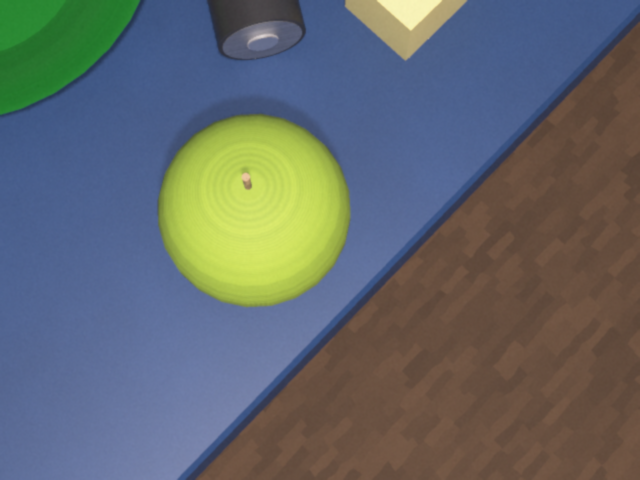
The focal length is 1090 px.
Euclidean the surface at (75, 69)–the surface at (299, 260) ... 11.5 cm.
the surface at (144, 461) distance from lens ... 38.1 cm.
the surface at (75, 69) distance from lens ... 39.2 cm.
depth of the surface at (164, 231) ... 35.7 cm.
the surface at (77, 25)/the surface at (299, 260) farther from lens ... The surface at (77, 25).
3D dist the surface at (164, 231) to the surface at (43, 28) ... 11.1 cm.
